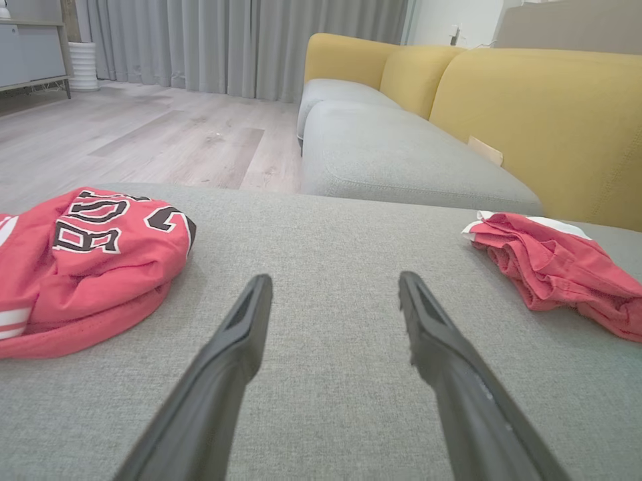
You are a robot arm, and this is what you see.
<question>Checking: how far is the yellow backrest seen at x=574, y=120 from my camera right now (inches)? Round it. Leave out the unit.</question>
<answer>30</answer>
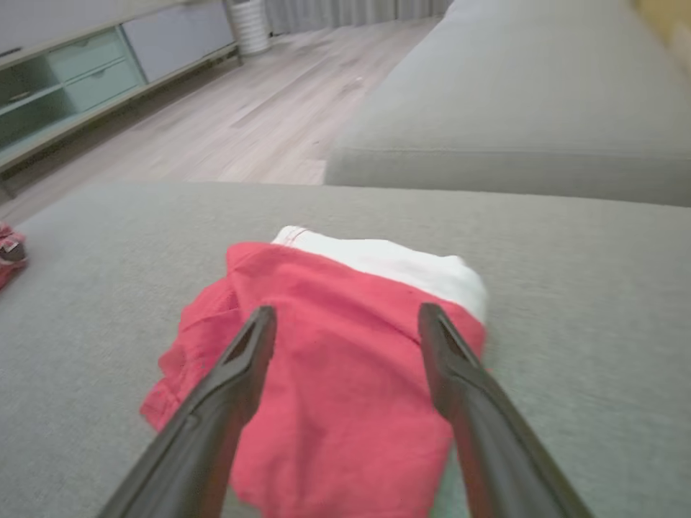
<question>Checking: how far is the spot at pixel x=222, y=46 from my camera right now (inches)? Round it. Leave out the unit.</question>
<answer>107</answer>
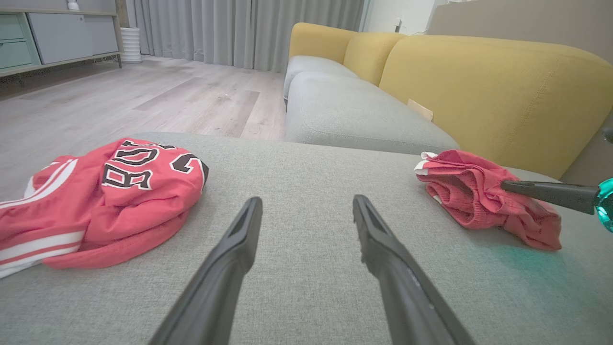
<question>Checking: how far is the garment seen at x=474, y=191 from my camera right now (inches)? Round it. Leave out the unit.</question>
<answer>11</answer>
